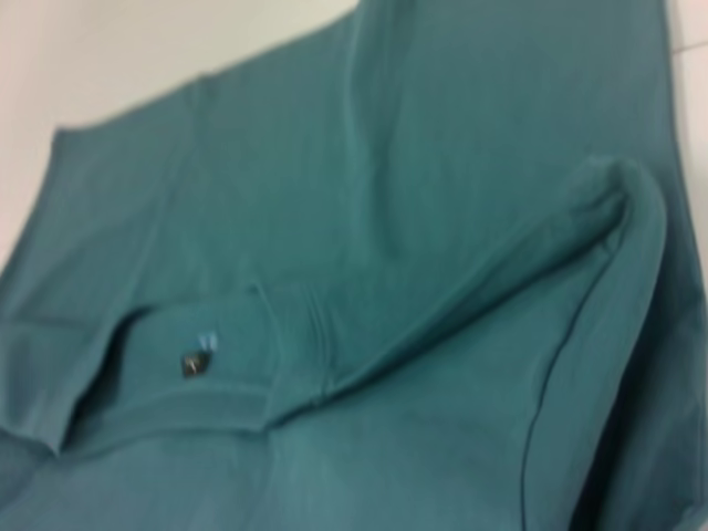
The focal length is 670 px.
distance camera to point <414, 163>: 39.1 centimetres
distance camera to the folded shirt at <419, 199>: 37.3 centimetres
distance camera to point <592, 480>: 25.4 centimetres
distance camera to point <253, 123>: 51.0 centimetres
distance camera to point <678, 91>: 32.1 centimetres
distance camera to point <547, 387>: 27.4 centimetres
